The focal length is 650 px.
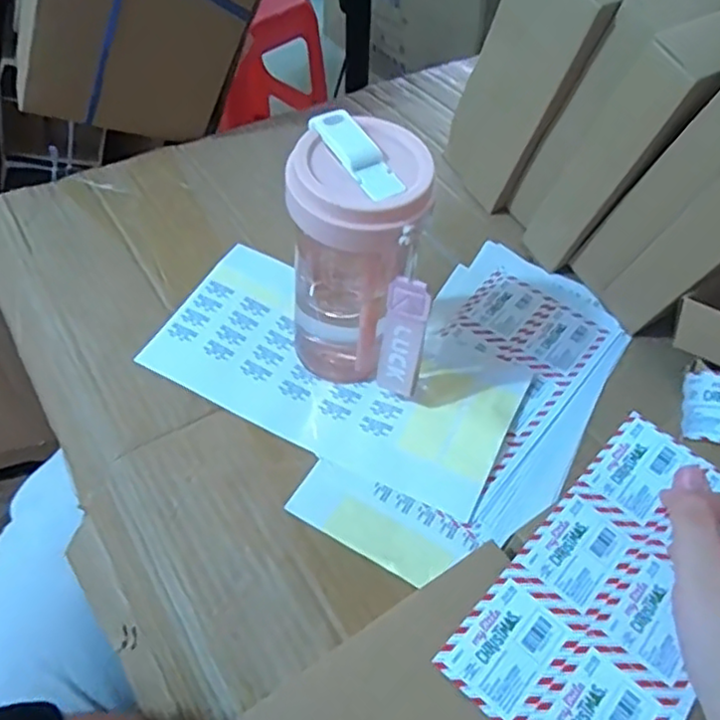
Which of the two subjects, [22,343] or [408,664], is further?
[22,343]

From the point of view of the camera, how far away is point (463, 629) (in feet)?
1.09

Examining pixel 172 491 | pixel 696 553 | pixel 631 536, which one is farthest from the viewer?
pixel 172 491

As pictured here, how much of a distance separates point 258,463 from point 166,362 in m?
0.11

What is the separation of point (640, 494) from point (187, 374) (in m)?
0.31

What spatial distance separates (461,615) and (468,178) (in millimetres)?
397

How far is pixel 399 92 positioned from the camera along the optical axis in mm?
705

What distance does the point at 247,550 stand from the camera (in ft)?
1.31

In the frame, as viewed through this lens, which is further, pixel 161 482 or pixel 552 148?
pixel 552 148

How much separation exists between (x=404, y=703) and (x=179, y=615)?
5.64 inches

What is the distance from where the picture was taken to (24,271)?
0.53 metres

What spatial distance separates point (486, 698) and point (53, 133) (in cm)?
67.9

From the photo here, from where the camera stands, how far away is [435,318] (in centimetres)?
51.6

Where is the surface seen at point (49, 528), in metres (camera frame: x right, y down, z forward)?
(-0.229, 0.124, 0.479)

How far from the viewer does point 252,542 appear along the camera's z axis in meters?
0.40

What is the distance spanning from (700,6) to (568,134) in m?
0.11

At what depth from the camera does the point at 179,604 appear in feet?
1.25

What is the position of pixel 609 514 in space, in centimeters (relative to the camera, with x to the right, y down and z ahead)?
(14.6, 9.0, 38.1)

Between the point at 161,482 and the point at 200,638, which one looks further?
the point at 161,482

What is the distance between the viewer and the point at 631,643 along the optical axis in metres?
0.34

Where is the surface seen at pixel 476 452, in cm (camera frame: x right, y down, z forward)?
(7.8, 6.2, 43.4)

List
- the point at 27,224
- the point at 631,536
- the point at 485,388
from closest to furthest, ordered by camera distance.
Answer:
the point at 631,536 < the point at 485,388 < the point at 27,224

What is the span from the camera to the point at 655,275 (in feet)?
1.57
